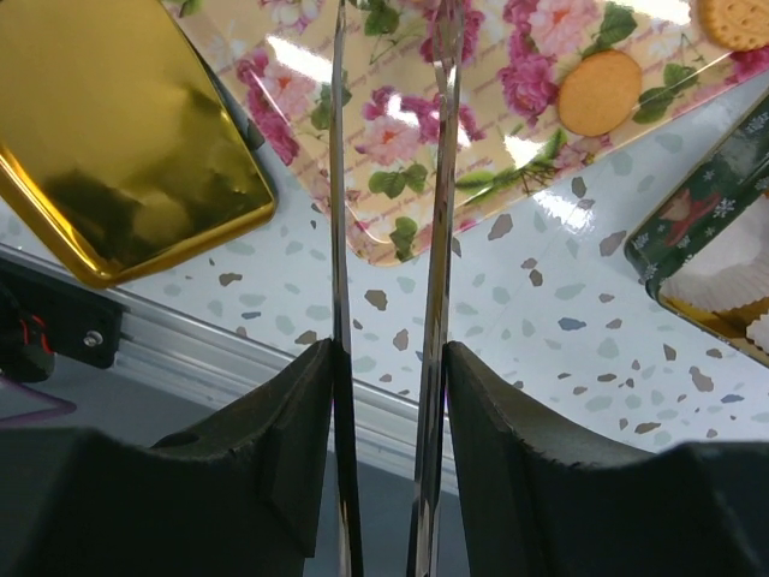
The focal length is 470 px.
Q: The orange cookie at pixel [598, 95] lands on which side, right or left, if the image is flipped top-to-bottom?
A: Right.
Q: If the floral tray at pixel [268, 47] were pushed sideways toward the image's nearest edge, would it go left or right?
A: Left.
